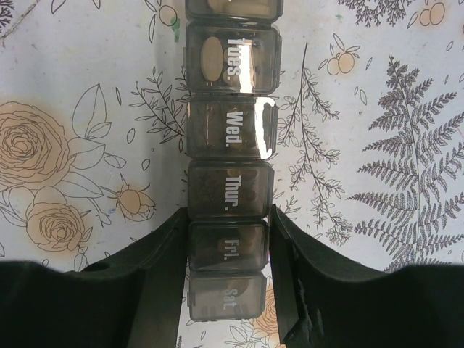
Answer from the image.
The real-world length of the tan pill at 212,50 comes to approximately 1.7 cm.
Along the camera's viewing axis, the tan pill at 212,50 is 11.4 cm out.
